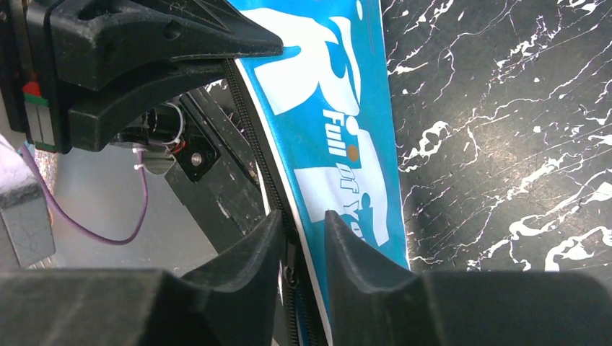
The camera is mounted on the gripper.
please estimate depth for the point at (486, 259)
Use inches. A rough figure will do.
13
Distance of the point at (347, 19) from the lens, in inches? A rough figure will do.
10
Where along the depth axis is the point at (531, 259), counting from the camera, in inches? A rough figure will do.
12
